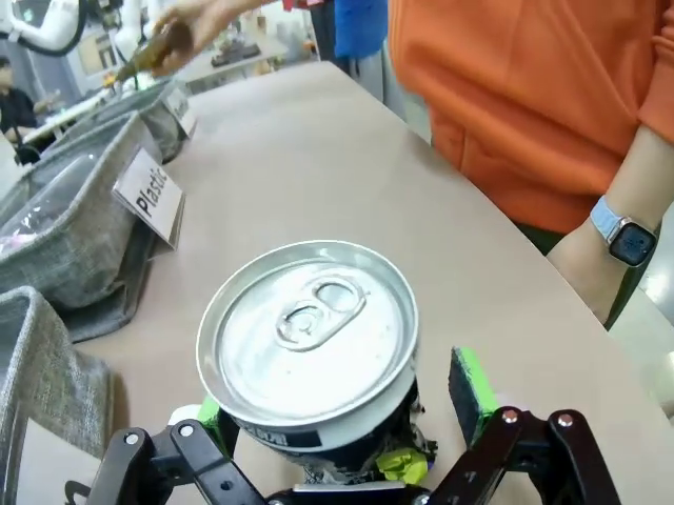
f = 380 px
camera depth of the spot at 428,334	23.0 centimetres.
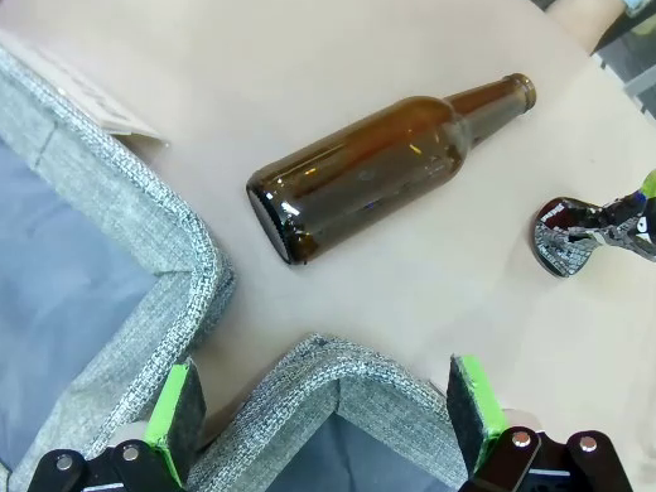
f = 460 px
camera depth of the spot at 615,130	32.0 centimetres.
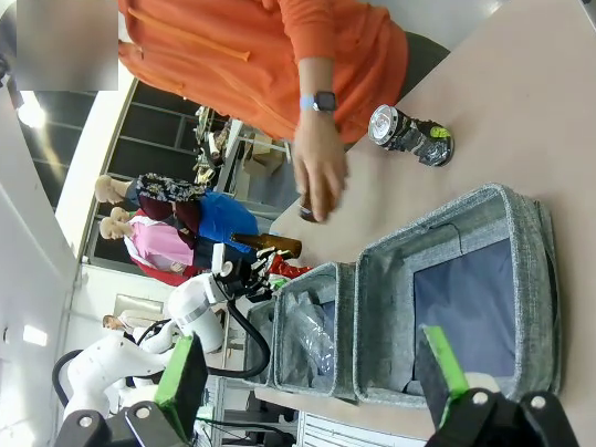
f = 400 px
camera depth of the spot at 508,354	38.1 centimetres.
